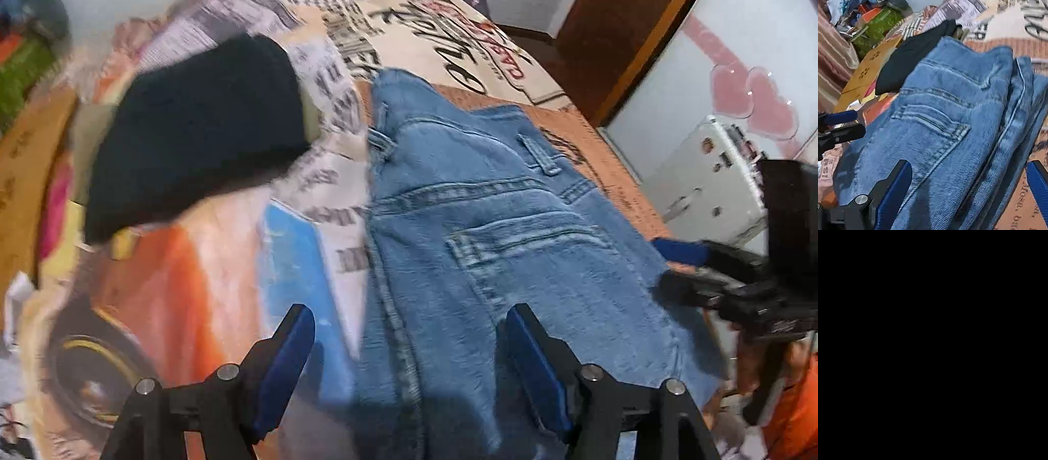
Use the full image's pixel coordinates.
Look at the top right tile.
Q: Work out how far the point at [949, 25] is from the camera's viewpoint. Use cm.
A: 45.8 cm or so.
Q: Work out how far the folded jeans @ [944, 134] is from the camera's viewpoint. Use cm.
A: The folded jeans @ [944, 134] sits about 17.2 cm away.
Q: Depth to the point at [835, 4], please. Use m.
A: It's about 1.576 m away.
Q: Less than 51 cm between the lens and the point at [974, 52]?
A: yes
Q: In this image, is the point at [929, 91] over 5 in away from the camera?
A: yes
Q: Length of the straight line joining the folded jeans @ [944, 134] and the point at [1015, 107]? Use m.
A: They're about 0.077 m apart.
